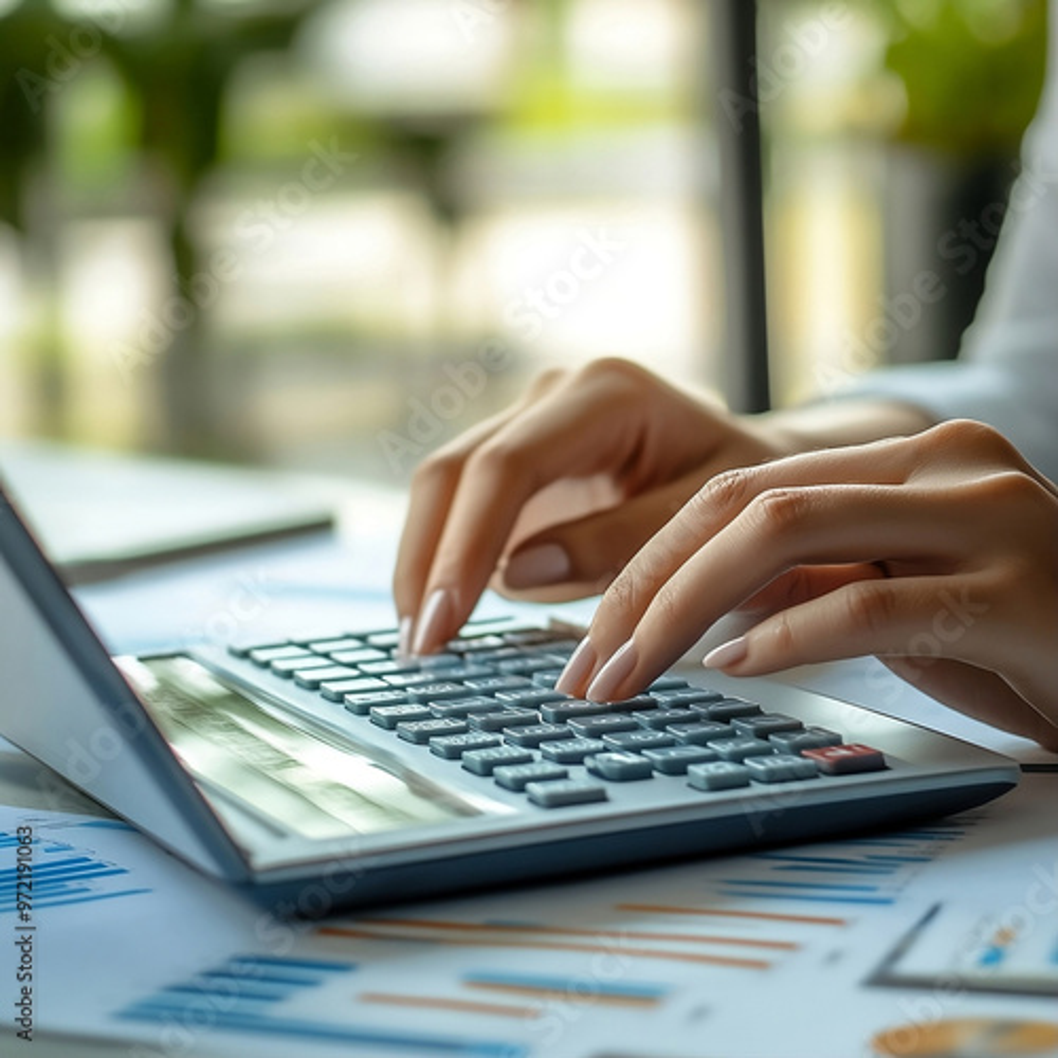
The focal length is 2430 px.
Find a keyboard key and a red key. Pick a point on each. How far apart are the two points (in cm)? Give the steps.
Keyboard key: pixel (566, 792), depth ≈ 44.3 cm
Red key: pixel (847, 758), depth ≈ 46.4 cm
Difference in the image plane ≈ 5.4 cm
Depth difference = 46.4 − 44.3 = 2.1 cm
Distance = √(difference in the image plane² + depth difference²) = √(5.4² + 2.1²) = 5.8 cm
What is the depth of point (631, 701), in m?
0.516
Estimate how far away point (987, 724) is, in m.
0.549
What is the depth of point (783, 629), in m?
0.506
